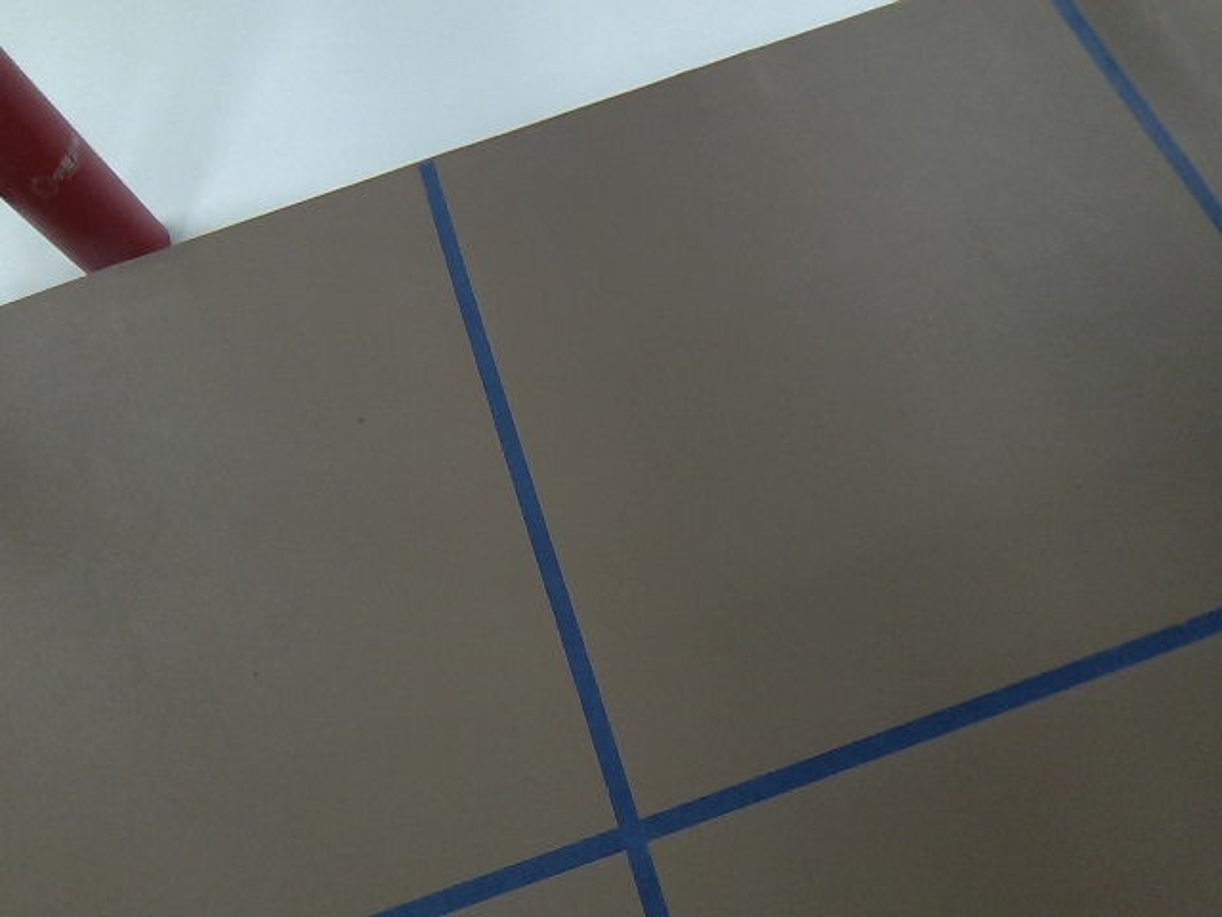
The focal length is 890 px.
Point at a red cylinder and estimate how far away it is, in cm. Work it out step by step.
Location: (69, 161)
Endpoints: (15, 209), (89, 143)
Apparent span = √((89 − 15)² + (209 − 143)²) = 99 px
True span ≈ 6.3 cm
Distance from the camera = focal length × true span / apparent span = 890 × 6.3 / 99 = 56.6 cm
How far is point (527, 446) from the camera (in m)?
0.473
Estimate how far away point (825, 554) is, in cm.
43.6
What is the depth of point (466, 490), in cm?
46.8
